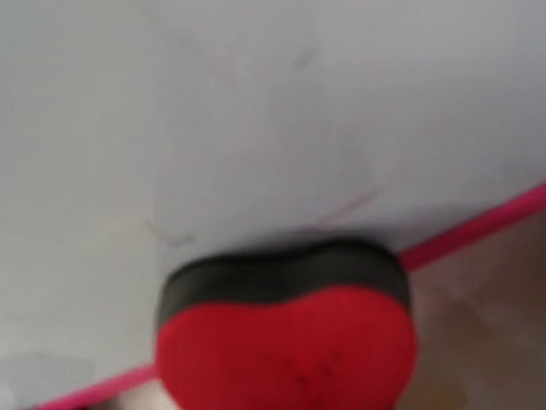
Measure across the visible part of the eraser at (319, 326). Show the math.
Physical span ≈ 3.5 cm
Endpoints: (157, 326), (414, 326)
Span in the image = 414 − 157 = 257 px
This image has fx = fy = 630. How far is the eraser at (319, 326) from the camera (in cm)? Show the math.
Depth = focal length × physical span ÷ span in the image = 630 × 3.5 ÷ 257 = 8.6 cm
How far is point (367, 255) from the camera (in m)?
0.09
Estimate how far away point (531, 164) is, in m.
0.10
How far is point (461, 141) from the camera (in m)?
0.09
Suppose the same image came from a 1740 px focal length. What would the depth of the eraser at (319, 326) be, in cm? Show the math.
Depth = focal length × physical span ÷ span in the image = 1740 × 3.5 ÷ 257 = 23.7 cm
